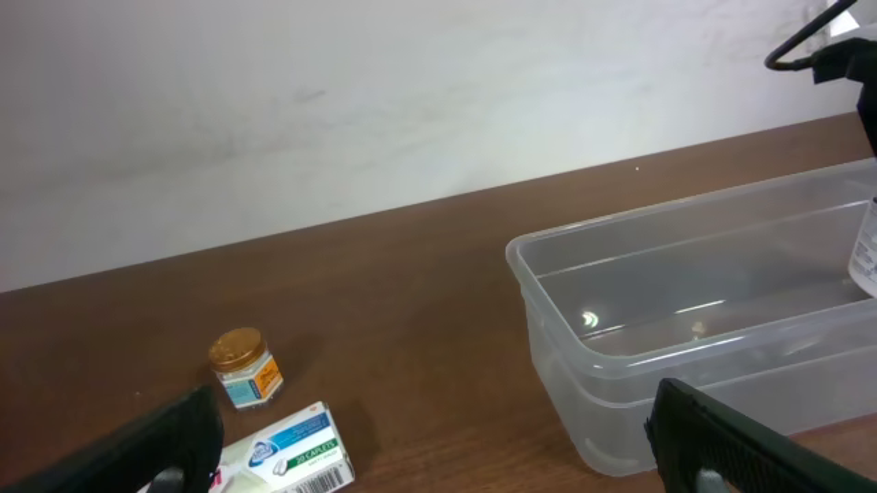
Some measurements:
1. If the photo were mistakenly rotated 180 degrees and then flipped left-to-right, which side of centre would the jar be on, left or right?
left
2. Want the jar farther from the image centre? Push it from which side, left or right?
right
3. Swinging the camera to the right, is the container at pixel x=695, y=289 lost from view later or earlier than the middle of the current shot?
later
